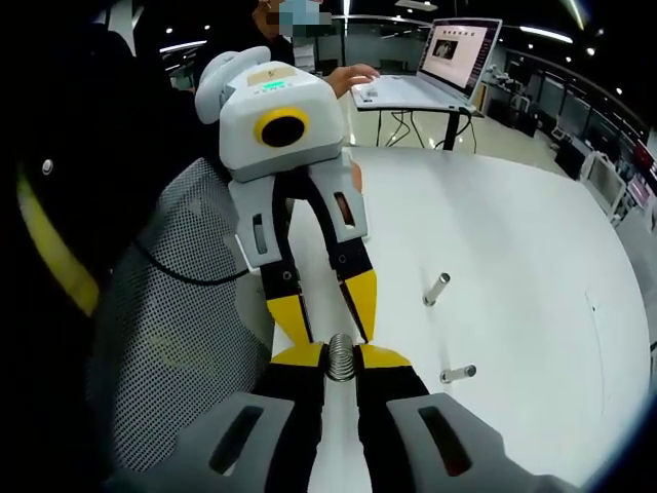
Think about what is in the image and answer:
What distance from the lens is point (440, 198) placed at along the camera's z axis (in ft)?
1.19

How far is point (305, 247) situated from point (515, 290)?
327 mm

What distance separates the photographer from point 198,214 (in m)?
0.20

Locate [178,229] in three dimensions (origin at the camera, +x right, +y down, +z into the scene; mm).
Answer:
(-158, -21, 175)

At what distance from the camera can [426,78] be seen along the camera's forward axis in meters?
0.45

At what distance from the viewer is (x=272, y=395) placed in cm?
6.1

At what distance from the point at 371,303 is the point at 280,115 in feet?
0.39

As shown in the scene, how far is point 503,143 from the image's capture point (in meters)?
2.29

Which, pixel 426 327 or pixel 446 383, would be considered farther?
pixel 426 327

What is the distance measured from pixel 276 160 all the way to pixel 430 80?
2.009 feet

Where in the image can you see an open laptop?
[457,49]

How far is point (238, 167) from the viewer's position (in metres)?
0.11

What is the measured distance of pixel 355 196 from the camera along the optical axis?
143mm

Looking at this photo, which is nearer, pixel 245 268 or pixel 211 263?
pixel 211 263

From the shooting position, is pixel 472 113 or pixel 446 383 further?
pixel 472 113

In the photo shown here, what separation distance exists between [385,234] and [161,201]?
0.29m

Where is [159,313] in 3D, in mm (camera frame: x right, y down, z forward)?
(-159, 57, 141)

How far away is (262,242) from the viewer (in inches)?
5.30
